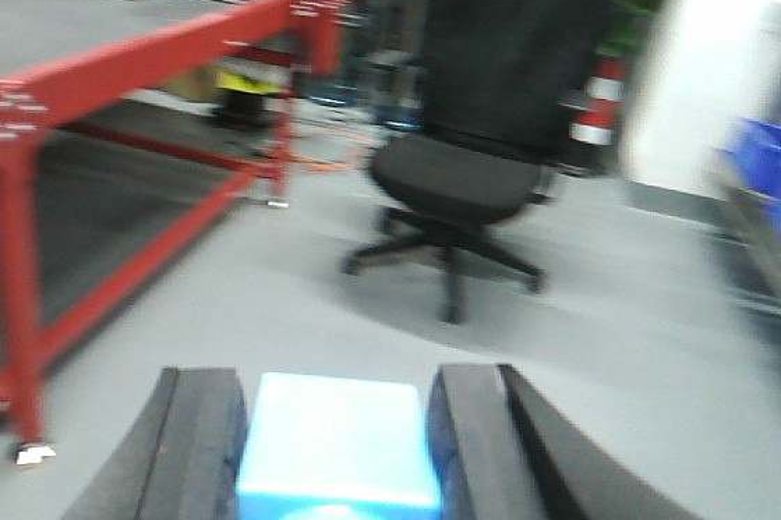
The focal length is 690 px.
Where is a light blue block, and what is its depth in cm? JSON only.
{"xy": [332, 441], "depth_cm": 10.0}
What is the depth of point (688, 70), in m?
2.494
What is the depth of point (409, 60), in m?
2.159
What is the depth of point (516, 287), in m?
2.144
